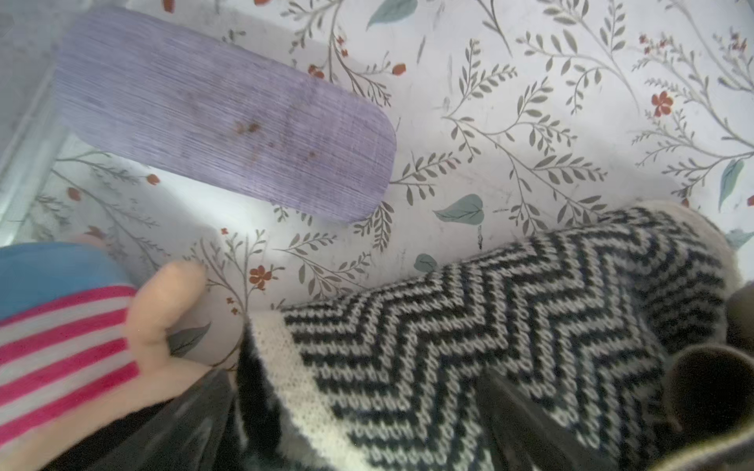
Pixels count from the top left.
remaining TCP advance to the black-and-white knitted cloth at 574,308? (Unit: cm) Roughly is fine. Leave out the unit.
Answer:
2
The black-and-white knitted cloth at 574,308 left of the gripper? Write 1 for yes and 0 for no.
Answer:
0
